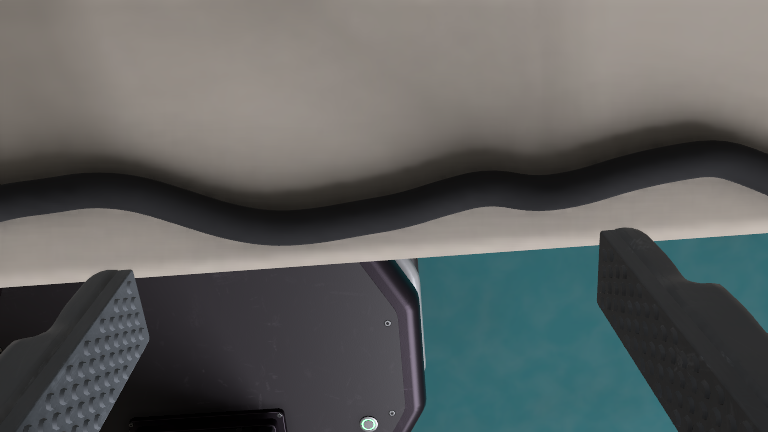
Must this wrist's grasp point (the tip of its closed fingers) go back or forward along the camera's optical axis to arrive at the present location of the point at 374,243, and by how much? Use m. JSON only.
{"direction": "forward", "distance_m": 0.030}

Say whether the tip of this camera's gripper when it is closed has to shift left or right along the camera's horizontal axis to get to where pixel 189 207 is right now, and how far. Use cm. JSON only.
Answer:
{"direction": "left", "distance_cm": 4.9}

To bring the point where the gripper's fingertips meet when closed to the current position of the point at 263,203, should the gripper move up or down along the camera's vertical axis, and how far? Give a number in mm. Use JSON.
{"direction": "up", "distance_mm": 20}

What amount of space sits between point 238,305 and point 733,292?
2.417 ft

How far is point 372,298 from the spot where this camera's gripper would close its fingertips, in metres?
0.571

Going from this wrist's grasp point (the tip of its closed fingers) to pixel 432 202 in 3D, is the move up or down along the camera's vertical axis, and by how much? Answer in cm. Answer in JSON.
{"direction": "up", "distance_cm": 2.0}

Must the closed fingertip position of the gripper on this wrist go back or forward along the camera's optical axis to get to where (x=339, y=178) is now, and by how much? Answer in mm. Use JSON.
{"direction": "forward", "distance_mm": 24}

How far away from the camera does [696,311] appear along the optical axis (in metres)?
0.121

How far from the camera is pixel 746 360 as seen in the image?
0.106 metres

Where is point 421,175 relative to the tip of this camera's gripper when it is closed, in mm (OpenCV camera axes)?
(14, -28, 23)

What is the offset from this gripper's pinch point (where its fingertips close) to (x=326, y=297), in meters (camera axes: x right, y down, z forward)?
(-0.059, 0.072, 0.566)

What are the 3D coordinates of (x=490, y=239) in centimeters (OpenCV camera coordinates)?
(3.1, 0.7, 19.3)

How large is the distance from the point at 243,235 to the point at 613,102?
0.106 m

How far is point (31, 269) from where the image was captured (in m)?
0.197

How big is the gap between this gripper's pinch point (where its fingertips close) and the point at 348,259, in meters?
0.035

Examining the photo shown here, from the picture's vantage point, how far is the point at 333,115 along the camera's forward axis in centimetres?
18.1

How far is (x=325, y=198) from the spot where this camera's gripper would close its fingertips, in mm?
36

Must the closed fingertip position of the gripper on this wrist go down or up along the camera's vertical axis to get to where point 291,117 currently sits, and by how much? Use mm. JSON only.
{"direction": "up", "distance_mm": 44}

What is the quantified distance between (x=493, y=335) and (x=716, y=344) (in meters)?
0.945

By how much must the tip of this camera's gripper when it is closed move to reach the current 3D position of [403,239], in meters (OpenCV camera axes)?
(0.009, -0.010, 0.030)
